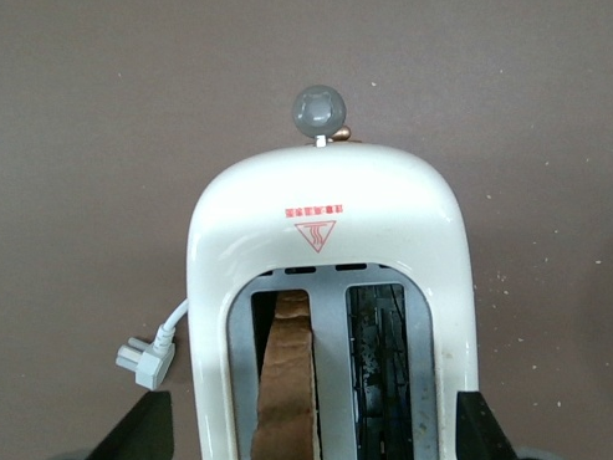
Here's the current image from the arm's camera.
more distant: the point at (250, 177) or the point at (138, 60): point at (138, 60)
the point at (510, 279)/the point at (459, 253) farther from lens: point at (510, 279)
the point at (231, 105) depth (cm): 36
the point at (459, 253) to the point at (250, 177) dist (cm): 9
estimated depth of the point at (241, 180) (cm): 21
